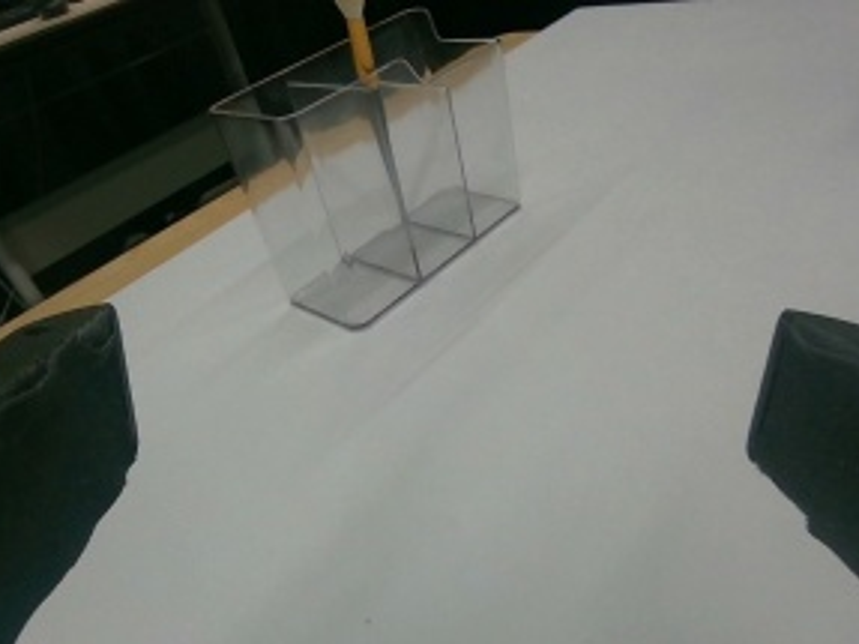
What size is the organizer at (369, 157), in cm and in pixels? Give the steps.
Real size ≈ 13.2 cm
Edge pixels: (262, 228), (507, 108)
Size in the image = √((507 - 262)² + (228 - 108)²) = 273 px
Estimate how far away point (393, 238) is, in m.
0.295
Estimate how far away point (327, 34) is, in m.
2.443
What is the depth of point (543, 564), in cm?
18.7
